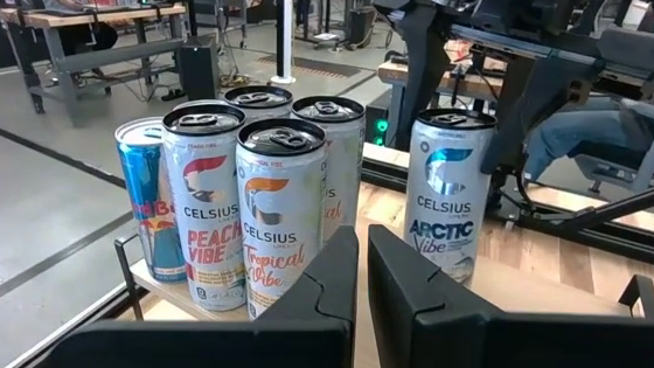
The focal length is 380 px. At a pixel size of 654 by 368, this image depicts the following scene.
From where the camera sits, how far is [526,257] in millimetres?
606

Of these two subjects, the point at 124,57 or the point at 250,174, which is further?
the point at 124,57

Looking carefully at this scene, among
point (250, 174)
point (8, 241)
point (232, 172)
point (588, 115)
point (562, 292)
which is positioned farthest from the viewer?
point (8, 241)

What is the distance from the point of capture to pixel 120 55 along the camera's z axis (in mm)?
3313

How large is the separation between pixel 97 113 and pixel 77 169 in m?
1.077

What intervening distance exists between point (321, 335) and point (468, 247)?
275 mm

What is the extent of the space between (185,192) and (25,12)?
358.4cm

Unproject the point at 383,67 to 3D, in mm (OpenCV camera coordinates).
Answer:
(257, -533, 1720)

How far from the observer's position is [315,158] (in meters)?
0.220

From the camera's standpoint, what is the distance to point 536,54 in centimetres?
23.2

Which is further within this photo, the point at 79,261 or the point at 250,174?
the point at 79,261

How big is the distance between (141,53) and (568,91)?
3.933 meters

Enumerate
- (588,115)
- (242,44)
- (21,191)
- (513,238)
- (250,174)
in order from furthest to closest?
(242,44)
(21,191)
(588,115)
(513,238)
(250,174)

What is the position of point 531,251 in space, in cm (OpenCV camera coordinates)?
(33.4, 11.0, 61.8)

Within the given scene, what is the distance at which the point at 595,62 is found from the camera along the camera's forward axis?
0.677 ft

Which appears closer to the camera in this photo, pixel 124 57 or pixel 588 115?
pixel 588 115

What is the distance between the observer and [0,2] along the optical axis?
3.252 meters

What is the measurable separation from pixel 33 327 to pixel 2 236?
0.754m

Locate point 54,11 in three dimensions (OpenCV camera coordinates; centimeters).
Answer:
(-209.6, -132.8, 284.0)

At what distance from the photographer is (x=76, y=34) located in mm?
3030

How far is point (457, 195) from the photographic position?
10.31 inches

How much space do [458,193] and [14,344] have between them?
176.1cm

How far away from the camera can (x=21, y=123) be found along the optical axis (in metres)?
3.122
